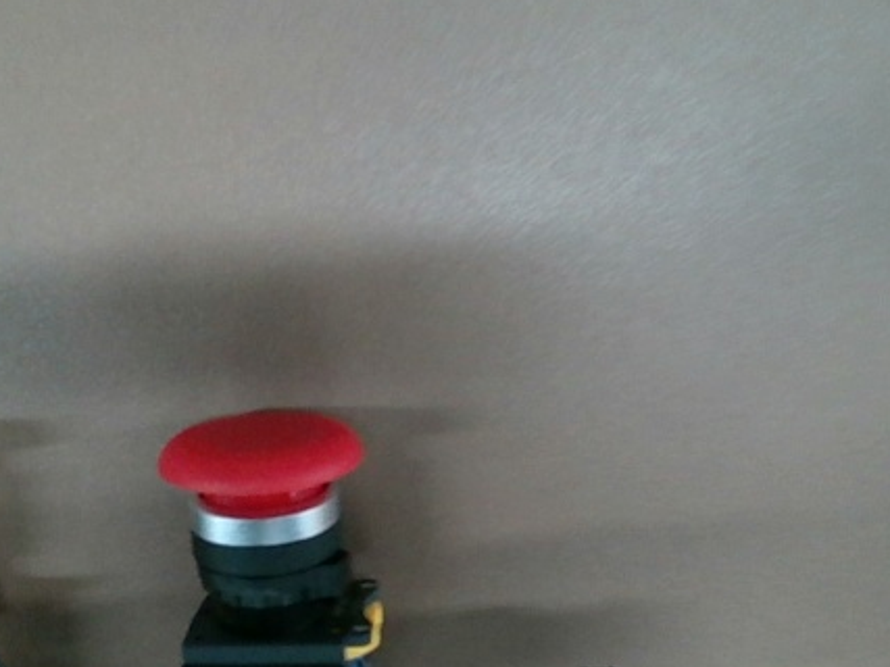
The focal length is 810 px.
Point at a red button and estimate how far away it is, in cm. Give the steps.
Pixel: (261, 463)
Endpoints: (159, 464), (357, 464)
Apparent span = 357 - 159 = 198 px
True span ≈ 3.8 cm
Distance = focal length · true span / apparent span = 810 · 3.8 / 198 = 15.5 cm
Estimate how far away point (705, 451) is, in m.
0.176
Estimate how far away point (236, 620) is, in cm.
16.2
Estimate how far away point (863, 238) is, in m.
0.167
